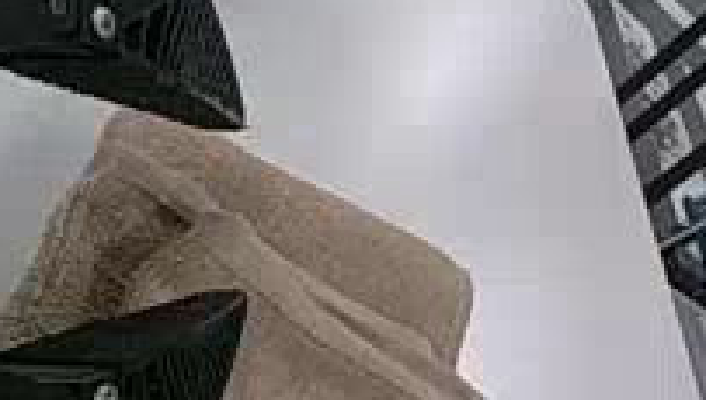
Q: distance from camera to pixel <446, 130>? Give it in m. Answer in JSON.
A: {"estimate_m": 0.496}
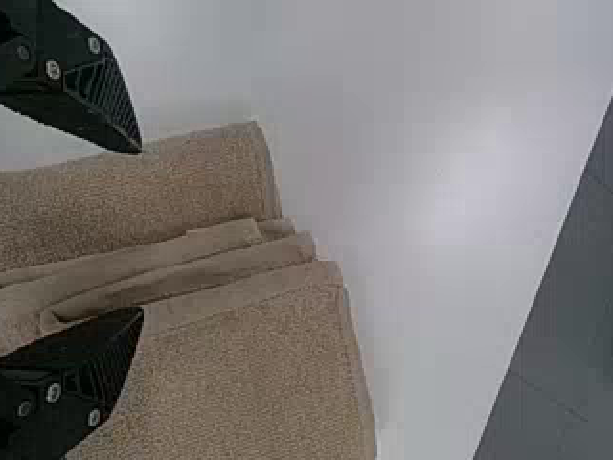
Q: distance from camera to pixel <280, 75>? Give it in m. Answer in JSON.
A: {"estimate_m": 0.292}
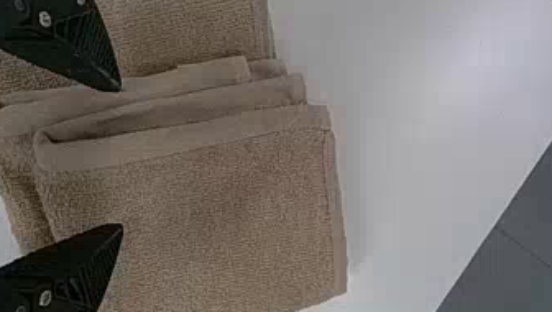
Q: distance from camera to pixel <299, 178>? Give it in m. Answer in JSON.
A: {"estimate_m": 0.217}
